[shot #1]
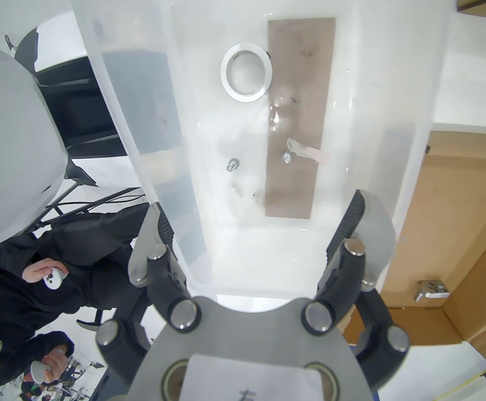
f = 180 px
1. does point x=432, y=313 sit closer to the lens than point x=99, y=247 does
Yes.
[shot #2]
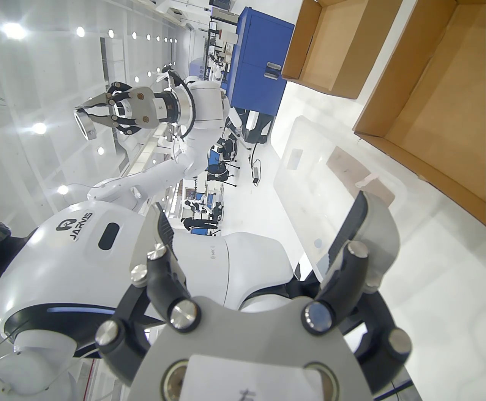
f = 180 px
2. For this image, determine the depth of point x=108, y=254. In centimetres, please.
32.7 centimetres.
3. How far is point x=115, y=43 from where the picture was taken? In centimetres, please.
388.1 centimetres.
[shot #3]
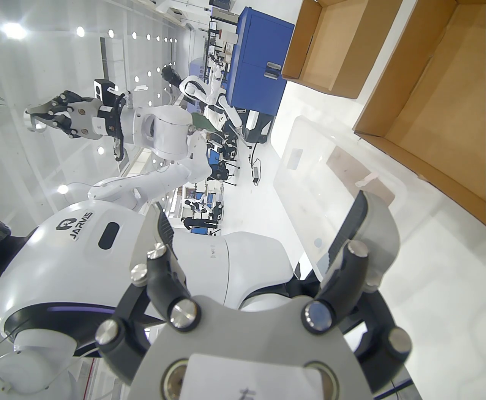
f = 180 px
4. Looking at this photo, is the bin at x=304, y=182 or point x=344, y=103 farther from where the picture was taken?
The bin at x=304, y=182.
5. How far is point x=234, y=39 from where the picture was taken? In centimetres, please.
150.7 centimetres.
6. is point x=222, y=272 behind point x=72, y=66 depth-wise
No.
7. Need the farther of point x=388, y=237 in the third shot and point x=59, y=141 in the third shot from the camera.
Point x=59, y=141 in the third shot.
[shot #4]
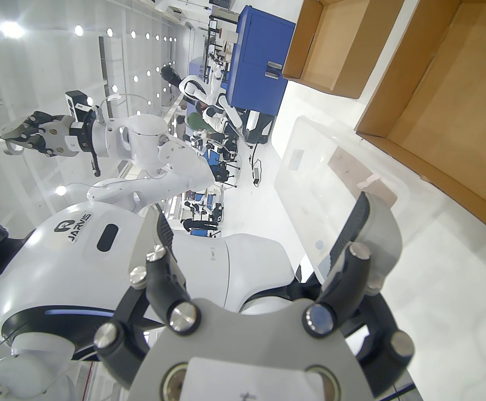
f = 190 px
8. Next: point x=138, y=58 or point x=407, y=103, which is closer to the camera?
Point x=407, y=103.
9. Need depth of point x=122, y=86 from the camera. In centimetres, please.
460.0 centimetres.
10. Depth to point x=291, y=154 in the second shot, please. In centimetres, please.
47.0 centimetres.
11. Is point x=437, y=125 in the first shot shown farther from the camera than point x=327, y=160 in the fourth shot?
No.
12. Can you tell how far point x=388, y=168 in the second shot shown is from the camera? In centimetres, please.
30.5 centimetres.
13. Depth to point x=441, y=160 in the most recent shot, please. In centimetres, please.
21.2 centimetres.
